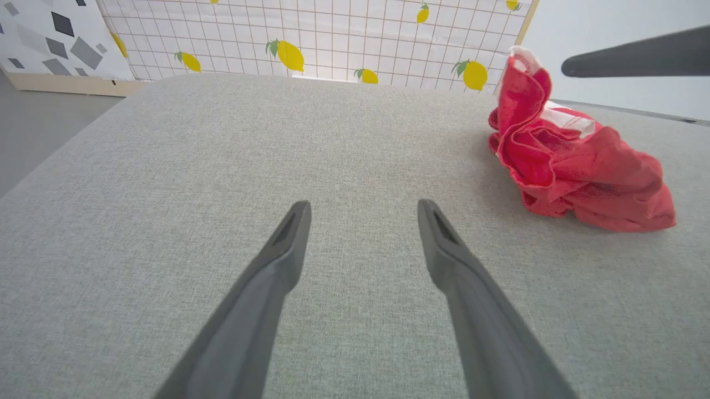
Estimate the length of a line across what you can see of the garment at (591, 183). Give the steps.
Actual span ≈ 16.1 cm
Edges: (498, 104), (646, 230)
Apparent span = √((646 − 498)² + (230 − 104)²) = 194 px
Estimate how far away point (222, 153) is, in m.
0.260
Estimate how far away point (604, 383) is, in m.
0.148
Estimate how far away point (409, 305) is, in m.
0.171
